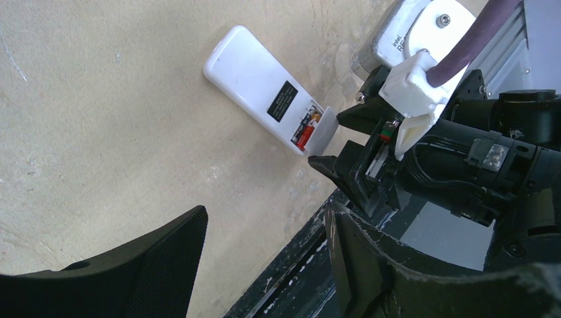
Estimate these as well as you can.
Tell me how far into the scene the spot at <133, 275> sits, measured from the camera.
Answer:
The depth is 7 cm.
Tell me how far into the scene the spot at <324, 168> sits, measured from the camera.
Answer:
The depth is 25 cm.
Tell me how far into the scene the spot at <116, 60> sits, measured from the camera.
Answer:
The depth is 21 cm.
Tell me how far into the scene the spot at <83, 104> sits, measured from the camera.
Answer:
The depth is 20 cm.
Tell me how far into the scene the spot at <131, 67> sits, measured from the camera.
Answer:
The depth is 21 cm.
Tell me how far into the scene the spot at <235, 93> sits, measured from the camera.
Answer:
The depth is 24 cm.
